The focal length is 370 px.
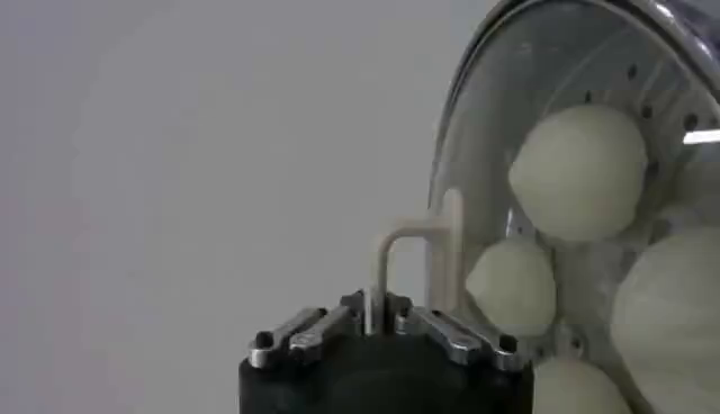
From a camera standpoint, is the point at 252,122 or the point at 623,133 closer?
the point at 623,133

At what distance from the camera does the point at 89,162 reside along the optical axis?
46.6 cm

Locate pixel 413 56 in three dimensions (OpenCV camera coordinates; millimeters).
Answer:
(71, -191, 469)

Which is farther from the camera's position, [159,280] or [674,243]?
[159,280]

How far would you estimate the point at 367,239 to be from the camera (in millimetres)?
492

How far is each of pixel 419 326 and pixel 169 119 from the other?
1.434 ft

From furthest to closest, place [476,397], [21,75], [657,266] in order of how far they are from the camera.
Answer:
1. [21,75]
2. [657,266]
3. [476,397]

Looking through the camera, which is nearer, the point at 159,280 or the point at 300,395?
the point at 300,395

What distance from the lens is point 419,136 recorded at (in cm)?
48.2

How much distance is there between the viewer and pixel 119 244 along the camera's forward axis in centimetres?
47.8

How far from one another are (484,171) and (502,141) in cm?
2.9

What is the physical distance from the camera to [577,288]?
0.234 metres

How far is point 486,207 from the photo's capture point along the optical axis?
0.983 feet

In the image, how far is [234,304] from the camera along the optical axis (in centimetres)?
49.1

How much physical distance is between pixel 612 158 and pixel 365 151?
32.7cm

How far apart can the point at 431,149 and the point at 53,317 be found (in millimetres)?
542

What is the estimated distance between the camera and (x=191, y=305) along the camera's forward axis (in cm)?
48.9

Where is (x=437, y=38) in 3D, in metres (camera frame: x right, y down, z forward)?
(0.100, -0.213, 0.467)

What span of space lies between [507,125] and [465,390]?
19.8 centimetres

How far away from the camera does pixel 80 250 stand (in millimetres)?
476

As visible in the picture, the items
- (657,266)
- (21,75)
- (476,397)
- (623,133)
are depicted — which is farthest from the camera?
(21,75)

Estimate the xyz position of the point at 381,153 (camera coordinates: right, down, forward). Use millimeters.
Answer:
(32, -69, 481)
